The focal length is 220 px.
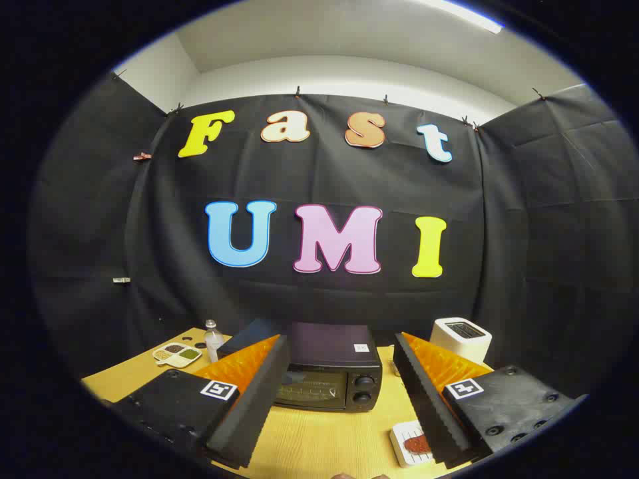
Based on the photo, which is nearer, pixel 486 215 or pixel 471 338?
pixel 471 338

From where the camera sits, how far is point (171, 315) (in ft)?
2.64

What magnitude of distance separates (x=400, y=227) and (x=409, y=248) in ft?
0.37

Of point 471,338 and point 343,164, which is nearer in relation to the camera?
point 471,338

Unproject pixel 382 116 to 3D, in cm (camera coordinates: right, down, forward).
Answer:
(31.8, -77.2, 97.2)

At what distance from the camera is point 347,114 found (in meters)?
0.97

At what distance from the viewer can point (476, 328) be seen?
1.511 ft

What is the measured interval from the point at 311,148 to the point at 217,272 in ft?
2.51

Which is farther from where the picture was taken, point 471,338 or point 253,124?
point 253,124

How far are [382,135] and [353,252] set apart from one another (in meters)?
0.69

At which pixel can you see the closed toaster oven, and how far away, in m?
(328, 372), 0.323 m

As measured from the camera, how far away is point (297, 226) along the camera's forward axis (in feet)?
2.96

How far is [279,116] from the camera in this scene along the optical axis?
95.5 cm

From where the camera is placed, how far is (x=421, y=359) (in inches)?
3.64

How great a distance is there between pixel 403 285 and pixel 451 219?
43.7 cm

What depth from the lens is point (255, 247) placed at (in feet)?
2.93

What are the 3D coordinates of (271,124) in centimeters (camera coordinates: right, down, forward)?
(-26.2, -67.5, 95.1)

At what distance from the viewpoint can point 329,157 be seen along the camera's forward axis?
93.2 cm
